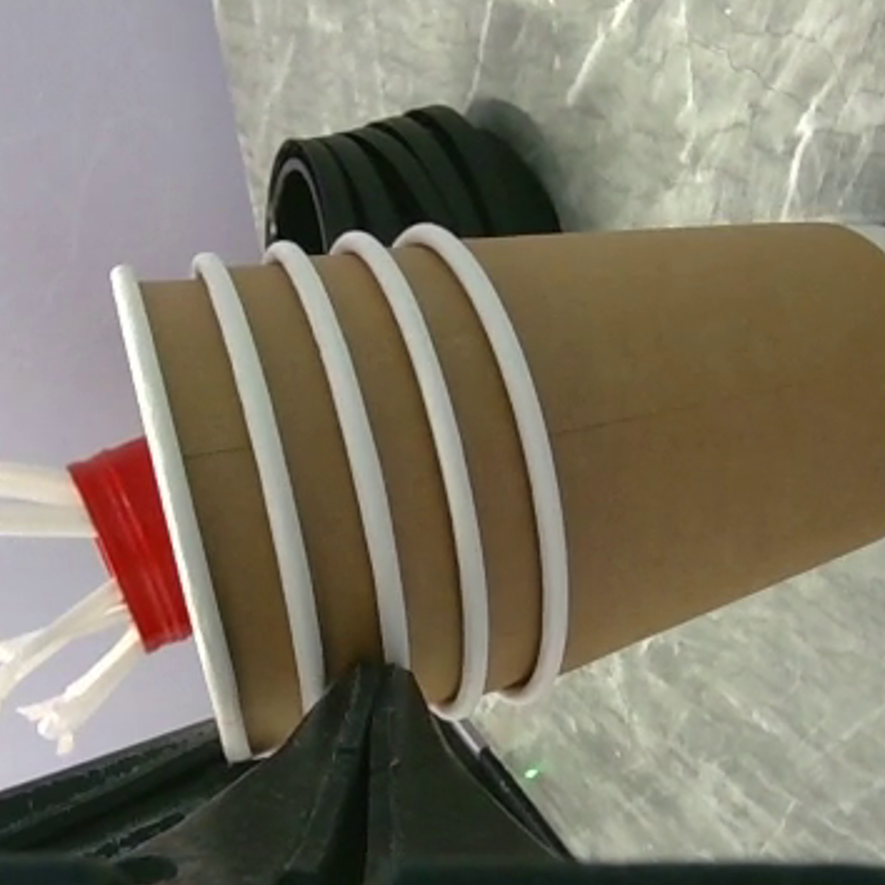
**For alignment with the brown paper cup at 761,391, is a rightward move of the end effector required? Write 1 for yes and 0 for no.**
1

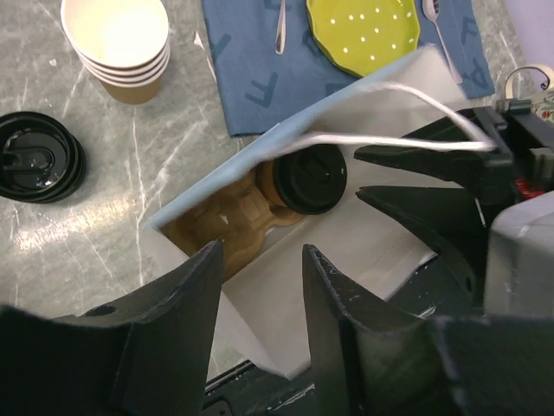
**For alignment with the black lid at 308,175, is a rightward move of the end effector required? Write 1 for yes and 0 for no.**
1

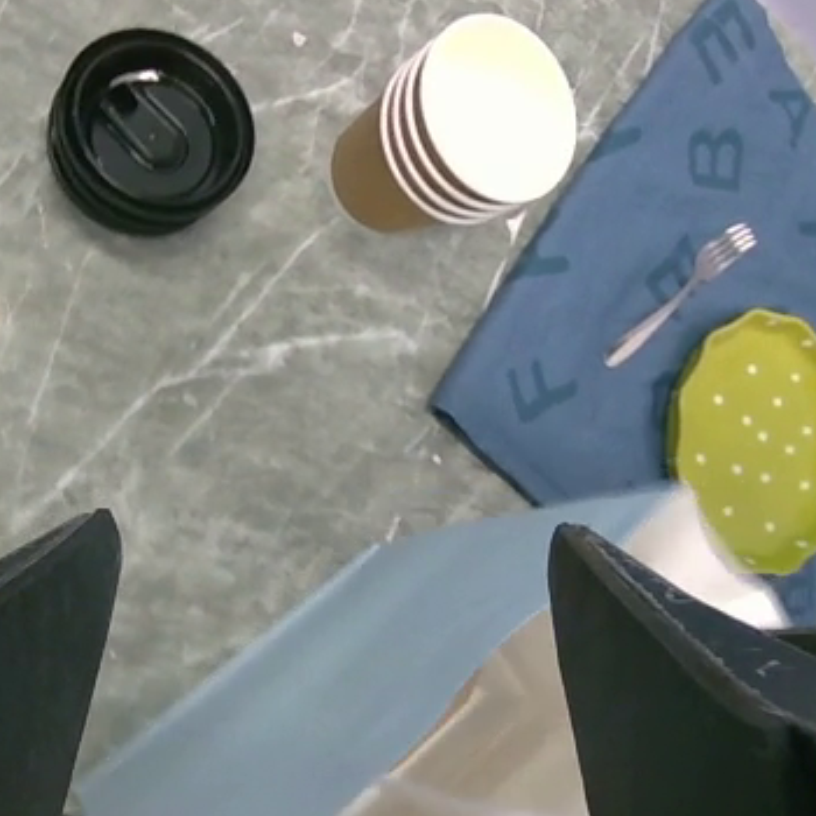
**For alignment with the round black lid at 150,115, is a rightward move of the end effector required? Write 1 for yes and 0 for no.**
0

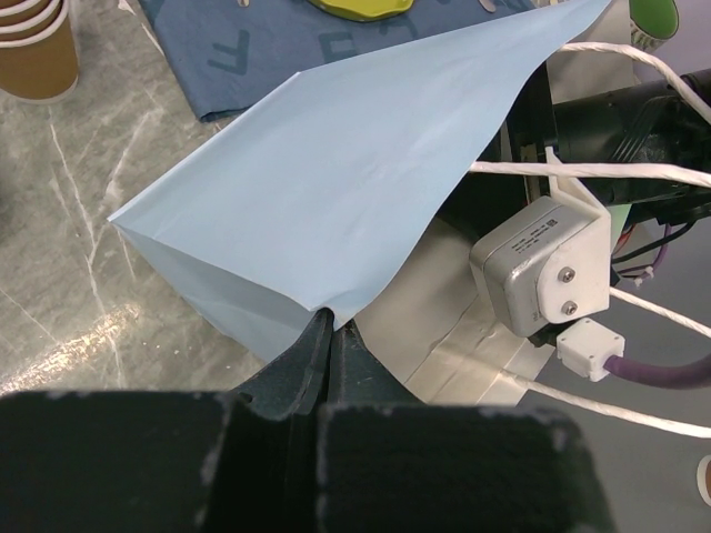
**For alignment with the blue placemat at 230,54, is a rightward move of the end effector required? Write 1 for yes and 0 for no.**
0

